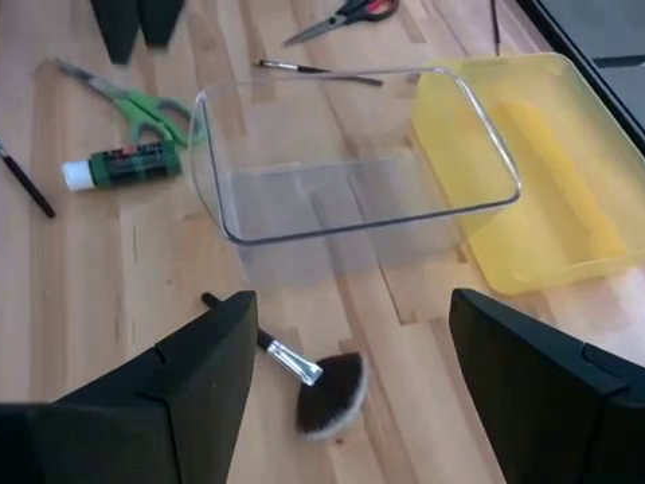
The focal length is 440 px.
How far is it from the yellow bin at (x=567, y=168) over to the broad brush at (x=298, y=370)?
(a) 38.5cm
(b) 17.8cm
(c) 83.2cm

a

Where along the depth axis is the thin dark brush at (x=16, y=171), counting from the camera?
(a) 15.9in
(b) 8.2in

a

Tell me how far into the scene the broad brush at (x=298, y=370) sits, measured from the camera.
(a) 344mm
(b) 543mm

a

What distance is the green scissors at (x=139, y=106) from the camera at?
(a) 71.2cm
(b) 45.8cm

b

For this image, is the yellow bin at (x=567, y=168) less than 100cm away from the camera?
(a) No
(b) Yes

b

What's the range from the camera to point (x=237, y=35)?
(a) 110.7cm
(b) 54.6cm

b

